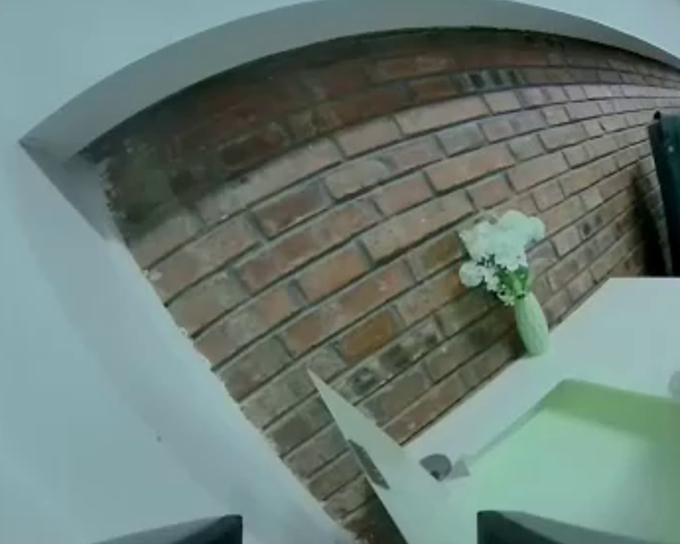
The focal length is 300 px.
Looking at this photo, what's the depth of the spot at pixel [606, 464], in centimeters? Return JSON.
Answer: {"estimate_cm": 21.6}
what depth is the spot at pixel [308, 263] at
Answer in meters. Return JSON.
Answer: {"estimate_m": 0.462}
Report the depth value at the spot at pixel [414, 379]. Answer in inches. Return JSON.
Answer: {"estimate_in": 18.8}
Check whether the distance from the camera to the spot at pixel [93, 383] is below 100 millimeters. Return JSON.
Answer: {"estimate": false}
